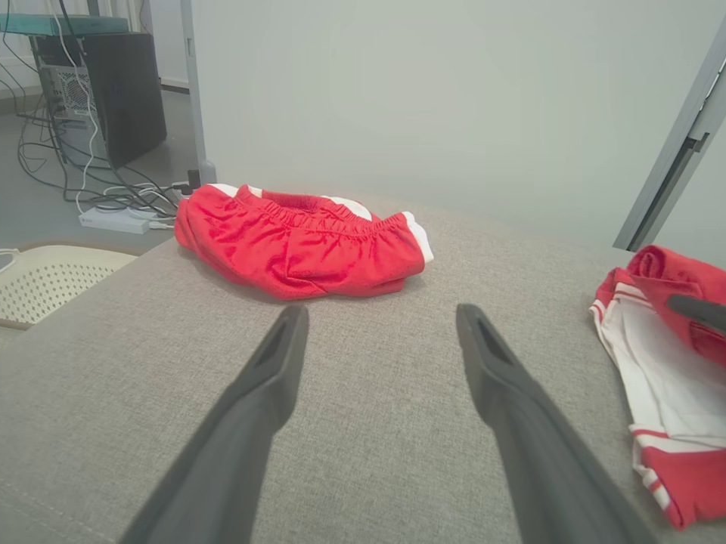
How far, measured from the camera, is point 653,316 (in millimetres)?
272

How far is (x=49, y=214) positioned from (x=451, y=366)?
1399mm

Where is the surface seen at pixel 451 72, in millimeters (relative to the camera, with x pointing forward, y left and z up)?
(685, -161, 365)

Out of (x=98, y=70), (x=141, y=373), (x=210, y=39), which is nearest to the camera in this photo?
(x=141, y=373)

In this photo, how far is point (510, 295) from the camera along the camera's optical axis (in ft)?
1.034

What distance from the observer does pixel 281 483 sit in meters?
0.183

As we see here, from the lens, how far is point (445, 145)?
2.451 feet

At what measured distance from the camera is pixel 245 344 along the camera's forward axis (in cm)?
25.3

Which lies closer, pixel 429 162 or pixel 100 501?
pixel 100 501

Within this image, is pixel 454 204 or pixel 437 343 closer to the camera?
pixel 437 343

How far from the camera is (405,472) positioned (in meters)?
0.189

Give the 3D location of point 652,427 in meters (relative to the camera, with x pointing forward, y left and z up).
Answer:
(0.198, -0.169, -0.091)

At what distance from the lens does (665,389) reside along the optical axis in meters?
0.223

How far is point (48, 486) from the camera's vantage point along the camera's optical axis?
18.3 cm

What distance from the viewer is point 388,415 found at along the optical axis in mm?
213

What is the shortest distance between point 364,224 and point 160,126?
1951 millimetres

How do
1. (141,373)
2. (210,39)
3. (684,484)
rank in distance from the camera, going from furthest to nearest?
(210,39) → (141,373) → (684,484)

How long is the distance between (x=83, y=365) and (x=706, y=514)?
0.361 m

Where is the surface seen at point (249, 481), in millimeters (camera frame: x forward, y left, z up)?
(66, 20, -38)

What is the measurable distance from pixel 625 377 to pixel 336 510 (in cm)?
20.0

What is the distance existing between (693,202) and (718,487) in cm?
68.6

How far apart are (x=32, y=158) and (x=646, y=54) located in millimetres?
2032

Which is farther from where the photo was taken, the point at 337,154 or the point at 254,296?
the point at 337,154
